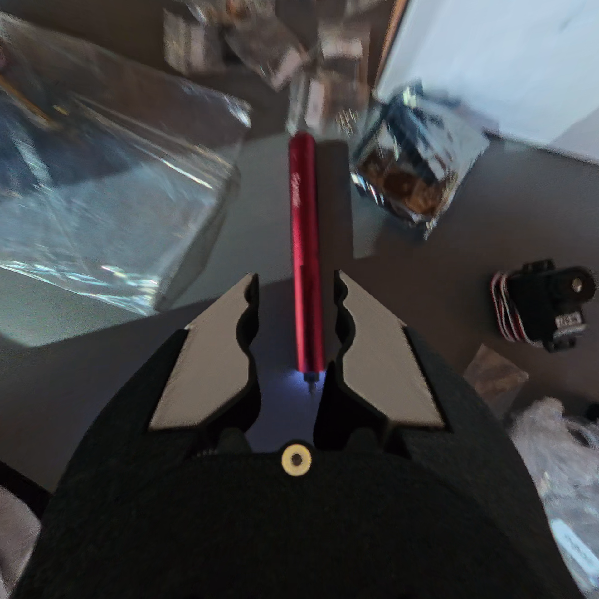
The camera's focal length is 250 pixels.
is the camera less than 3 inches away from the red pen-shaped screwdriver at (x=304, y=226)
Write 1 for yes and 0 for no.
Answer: 0
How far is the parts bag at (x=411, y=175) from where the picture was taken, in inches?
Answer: Around 6.7 inches
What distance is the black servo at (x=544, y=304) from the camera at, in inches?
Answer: Around 5.8 inches
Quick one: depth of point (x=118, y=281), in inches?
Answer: Around 7.0 inches
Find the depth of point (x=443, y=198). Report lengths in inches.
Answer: Around 6.7 inches
